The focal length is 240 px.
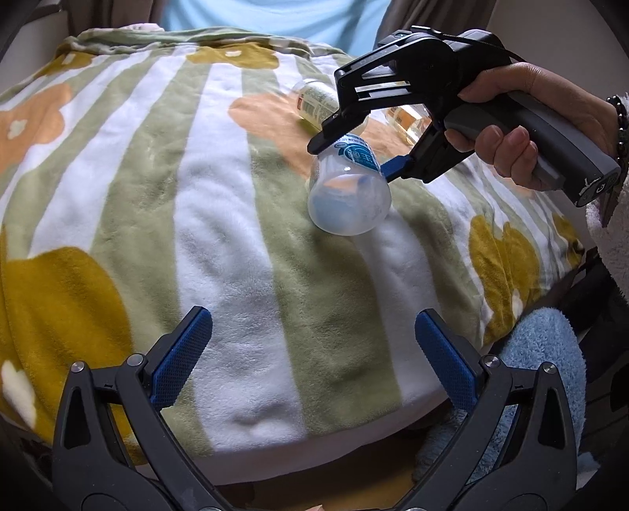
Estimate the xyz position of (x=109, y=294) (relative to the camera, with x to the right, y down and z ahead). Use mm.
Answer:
(-127, 33, 107)

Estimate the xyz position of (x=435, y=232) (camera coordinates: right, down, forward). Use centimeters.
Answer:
(12.3, -0.9, 22.6)

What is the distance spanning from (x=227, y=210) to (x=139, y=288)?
8.7 centimetres

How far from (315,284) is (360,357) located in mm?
60

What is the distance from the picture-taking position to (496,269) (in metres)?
0.234

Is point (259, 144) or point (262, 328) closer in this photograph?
point (262, 328)

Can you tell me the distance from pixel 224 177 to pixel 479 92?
208mm

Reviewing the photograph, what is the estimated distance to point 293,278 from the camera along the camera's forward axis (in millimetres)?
161

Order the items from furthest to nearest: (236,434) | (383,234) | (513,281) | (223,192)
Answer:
(513,281) > (383,234) > (223,192) > (236,434)

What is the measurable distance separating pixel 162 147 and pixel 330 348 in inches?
9.53

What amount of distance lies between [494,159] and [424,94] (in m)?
0.066

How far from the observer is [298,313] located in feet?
0.496

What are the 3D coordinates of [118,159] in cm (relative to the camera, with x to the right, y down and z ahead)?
(-19.4, -8.0, 17.0)

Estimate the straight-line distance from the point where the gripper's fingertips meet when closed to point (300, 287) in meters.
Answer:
0.031

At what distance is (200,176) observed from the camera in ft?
0.621

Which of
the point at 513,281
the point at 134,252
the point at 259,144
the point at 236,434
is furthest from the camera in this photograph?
the point at 513,281

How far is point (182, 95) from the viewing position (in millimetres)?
287

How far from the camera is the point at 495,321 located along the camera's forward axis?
0.219 meters

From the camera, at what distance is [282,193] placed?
0.207 m

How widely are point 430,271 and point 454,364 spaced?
138 millimetres

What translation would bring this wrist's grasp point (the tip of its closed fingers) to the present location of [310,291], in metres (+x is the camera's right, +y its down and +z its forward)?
(-0.003, -0.001, 0.030)

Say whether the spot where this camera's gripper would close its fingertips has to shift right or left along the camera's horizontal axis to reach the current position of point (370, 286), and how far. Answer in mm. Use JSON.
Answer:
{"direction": "right", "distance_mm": 41}

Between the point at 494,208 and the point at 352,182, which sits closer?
the point at 352,182

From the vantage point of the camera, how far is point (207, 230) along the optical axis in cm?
15.9

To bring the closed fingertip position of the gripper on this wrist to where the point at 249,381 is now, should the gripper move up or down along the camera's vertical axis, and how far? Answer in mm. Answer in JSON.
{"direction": "down", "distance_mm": 50}

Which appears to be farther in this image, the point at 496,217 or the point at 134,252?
the point at 496,217

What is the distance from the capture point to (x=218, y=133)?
0.239 m
